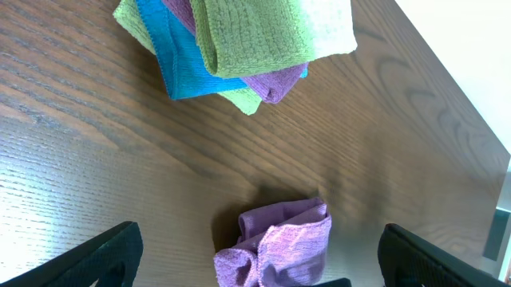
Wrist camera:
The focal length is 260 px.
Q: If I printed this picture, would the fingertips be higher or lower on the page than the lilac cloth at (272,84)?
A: lower
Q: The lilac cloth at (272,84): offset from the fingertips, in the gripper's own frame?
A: 0.013 m to the right; 0.022 m up; 0.144 m forward
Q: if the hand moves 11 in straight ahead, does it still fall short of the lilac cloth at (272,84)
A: no
